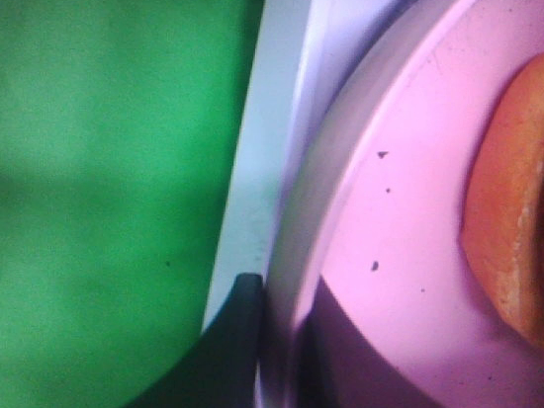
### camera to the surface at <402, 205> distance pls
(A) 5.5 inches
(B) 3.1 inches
(A) 5.5 inches

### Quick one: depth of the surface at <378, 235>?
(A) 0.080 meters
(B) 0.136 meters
(B) 0.136 meters

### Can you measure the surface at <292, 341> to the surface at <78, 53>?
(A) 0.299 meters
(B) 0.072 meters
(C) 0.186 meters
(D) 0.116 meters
(D) 0.116 meters

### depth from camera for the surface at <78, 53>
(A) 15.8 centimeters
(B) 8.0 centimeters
(A) 15.8 centimeters

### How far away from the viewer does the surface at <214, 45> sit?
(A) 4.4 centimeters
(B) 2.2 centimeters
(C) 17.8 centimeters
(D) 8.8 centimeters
(C) 17.8 centimeters

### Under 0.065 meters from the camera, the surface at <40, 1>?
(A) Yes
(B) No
(B) No

